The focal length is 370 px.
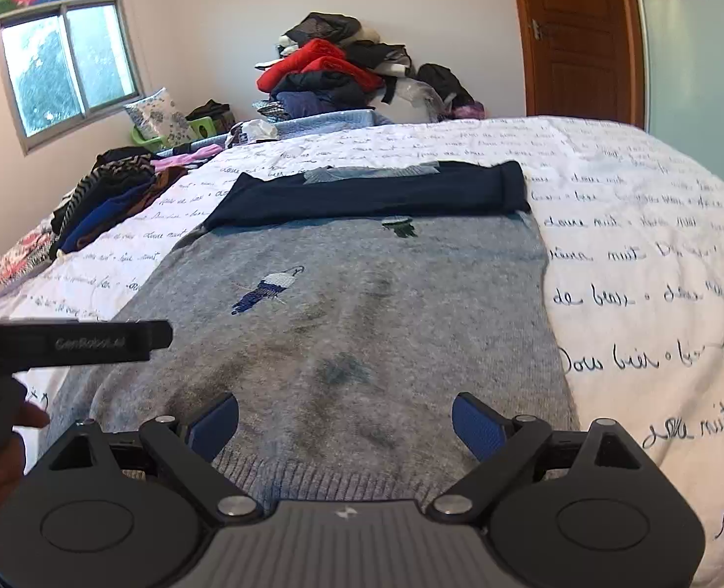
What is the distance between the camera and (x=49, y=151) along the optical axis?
153.5 centimetres

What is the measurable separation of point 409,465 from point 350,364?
79mm

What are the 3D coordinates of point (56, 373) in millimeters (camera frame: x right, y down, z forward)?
(-308, 77, 272)

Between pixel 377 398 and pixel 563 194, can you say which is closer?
pixel 377 398

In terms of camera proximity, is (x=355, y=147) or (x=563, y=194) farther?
(x=355, y=147)

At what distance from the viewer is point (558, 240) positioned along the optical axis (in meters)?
0.321

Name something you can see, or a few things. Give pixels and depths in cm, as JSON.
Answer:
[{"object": "navy sleeves", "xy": [376, 195], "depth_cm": 43.7}, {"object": "ribbed hem", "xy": [330, 478], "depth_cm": 15.9}]

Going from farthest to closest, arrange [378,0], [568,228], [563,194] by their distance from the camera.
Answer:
[378,0]
[563,194]
[568,228]

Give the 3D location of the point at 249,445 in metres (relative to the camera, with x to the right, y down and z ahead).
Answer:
(-0.062, 0.084, 0.185)

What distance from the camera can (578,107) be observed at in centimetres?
204.4

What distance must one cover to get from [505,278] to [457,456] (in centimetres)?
16.8

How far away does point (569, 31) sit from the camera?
5.697 ft

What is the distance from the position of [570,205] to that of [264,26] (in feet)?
9.271

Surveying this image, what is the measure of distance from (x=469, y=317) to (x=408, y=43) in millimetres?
2578

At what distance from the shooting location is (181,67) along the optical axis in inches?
97.09

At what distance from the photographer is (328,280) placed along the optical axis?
32.0cm

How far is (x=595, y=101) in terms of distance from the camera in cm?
197.8

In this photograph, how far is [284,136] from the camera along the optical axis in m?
1.214
